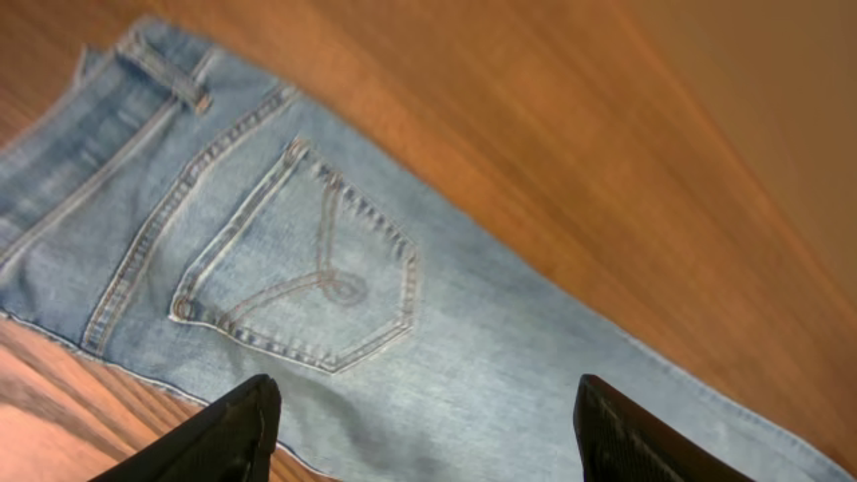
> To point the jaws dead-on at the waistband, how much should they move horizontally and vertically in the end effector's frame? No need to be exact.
Left by 19cm, up by 4cm.
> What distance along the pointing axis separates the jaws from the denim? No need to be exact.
19cm.
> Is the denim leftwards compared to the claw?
Yes.
